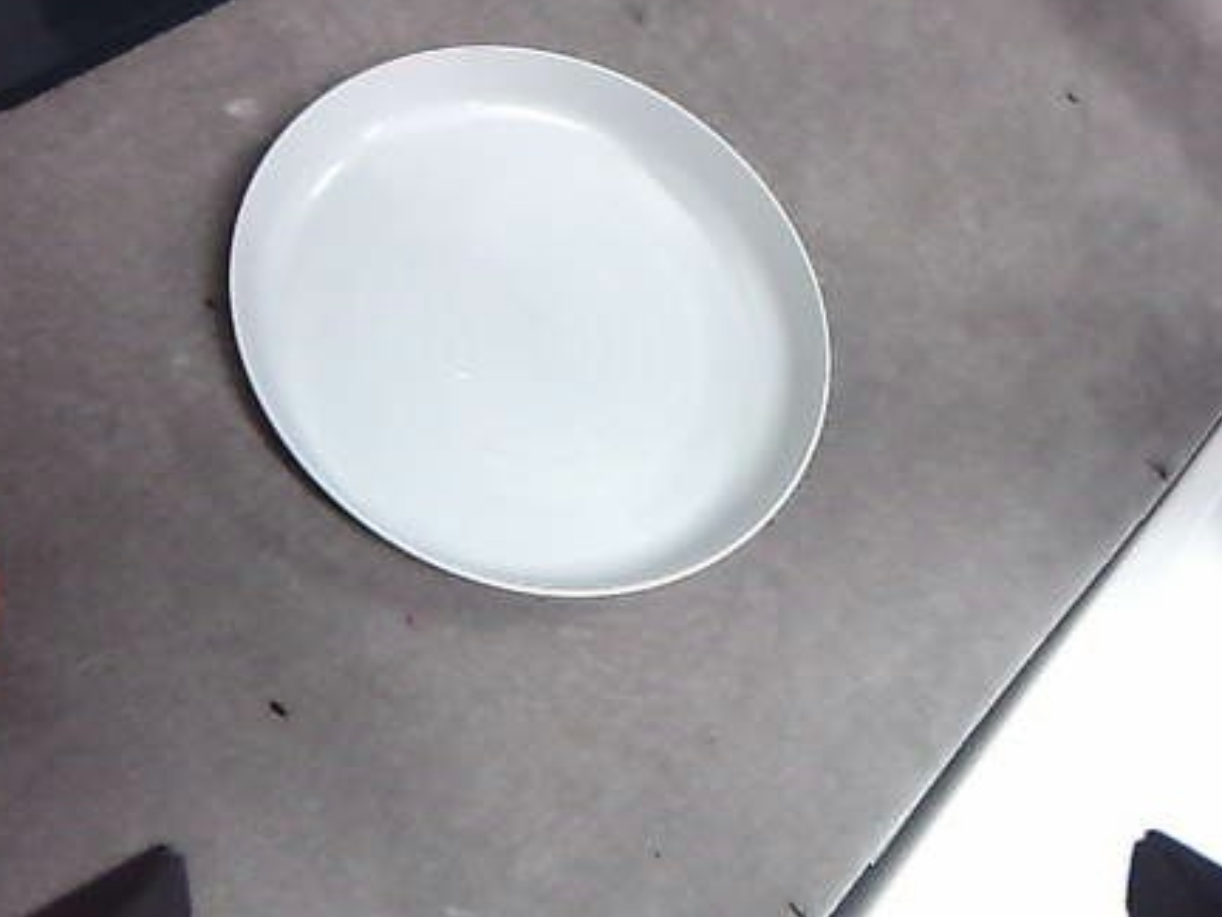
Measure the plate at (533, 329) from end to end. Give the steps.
Real span ≈ 18.8 cm
Edge pixels: (252, 181), (808, 460)
Apparent span = √((808 - 252)² + (460 - 181)²) = 622 px
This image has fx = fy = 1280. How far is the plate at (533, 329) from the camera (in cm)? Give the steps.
Depth = focal length · real span / apparent span = 1280 · 18.8 / 622 = 38.7 cm
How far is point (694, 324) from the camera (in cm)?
42.7
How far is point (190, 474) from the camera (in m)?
0.361
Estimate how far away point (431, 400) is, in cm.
38.7
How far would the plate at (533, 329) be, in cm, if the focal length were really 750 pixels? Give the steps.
Depth = focal length · real span / apparent span = 750 · 18.8 / 622 = 22.7 cm
